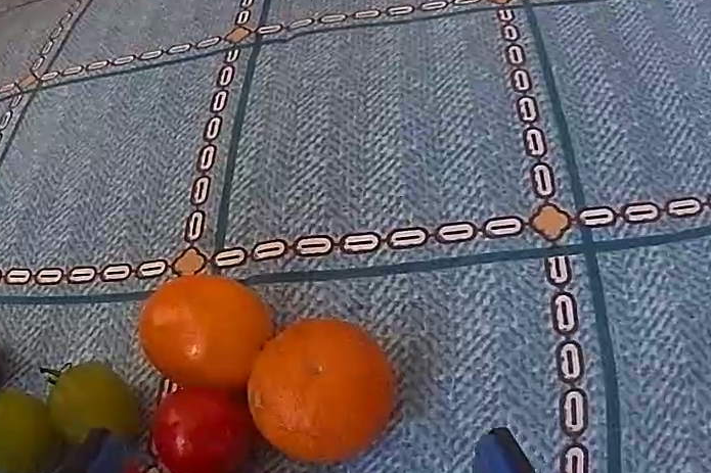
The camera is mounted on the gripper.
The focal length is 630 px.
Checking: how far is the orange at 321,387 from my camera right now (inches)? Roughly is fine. 6 in
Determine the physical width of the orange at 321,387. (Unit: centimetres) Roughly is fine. 4 cm
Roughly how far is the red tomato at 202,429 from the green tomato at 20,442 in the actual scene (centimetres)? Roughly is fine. 7 cm
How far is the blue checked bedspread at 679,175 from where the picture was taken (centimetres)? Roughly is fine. 18 cm
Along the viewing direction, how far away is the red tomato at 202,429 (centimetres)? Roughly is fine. 17 cm
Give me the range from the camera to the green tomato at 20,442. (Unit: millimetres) 185 mm
